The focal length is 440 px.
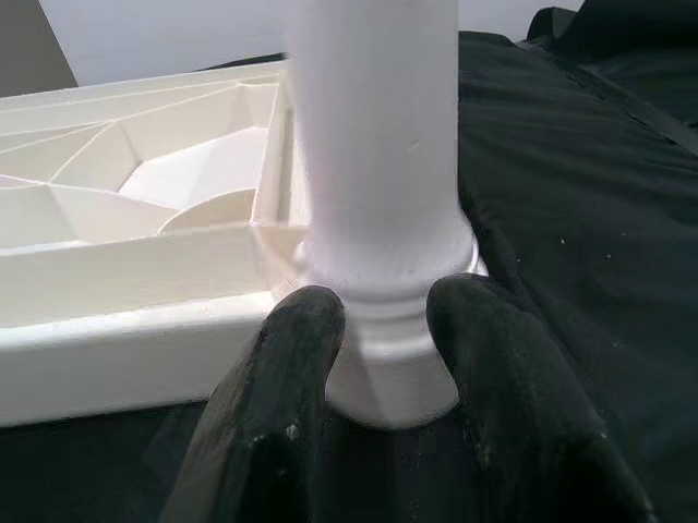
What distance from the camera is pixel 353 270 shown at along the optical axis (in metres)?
0.109

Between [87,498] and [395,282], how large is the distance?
0.101m

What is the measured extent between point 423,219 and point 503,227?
0.385 ft

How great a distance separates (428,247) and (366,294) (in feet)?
0.062

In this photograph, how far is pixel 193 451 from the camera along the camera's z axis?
0.197 ft

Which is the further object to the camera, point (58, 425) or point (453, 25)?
point (58, 425)

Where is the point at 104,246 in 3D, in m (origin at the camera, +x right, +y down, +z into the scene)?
(-0.070, -0.003, 0.126)

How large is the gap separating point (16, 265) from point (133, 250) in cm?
3.2

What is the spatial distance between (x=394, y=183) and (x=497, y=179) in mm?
166

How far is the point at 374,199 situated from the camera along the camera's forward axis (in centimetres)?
9.2

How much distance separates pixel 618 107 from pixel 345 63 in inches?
11.73

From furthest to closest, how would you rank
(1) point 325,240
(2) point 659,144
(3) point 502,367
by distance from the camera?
(2) point 659,144, (1) point 325,240, (3) point 502,367

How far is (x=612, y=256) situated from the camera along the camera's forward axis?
179 millimetres

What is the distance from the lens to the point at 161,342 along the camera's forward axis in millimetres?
124

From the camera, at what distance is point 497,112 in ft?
1.031

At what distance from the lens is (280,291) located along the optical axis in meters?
0.124

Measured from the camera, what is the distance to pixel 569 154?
255 mm

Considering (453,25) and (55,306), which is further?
(55,306)

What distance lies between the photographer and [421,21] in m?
0.078

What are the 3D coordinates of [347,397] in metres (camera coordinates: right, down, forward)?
(0.000, 0.037, 0.117)

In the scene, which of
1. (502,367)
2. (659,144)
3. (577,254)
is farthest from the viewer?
(659,144)

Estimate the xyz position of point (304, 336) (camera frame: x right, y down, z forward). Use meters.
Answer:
(-0.007, 0.014, 0.075)

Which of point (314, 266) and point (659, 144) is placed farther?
point (659, 144)
